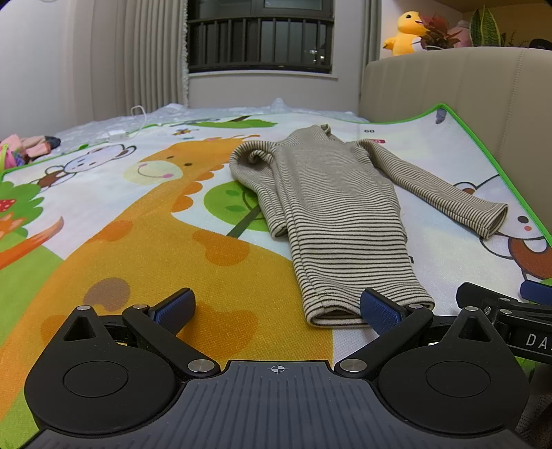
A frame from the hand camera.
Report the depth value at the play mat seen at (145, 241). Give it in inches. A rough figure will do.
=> 8
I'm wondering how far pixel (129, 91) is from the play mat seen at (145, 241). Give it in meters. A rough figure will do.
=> 2.40
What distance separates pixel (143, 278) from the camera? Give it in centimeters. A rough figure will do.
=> 17
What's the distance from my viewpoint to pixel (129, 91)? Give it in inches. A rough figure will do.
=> 72
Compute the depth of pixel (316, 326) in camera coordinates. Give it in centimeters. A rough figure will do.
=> 14
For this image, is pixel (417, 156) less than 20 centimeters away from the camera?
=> No.
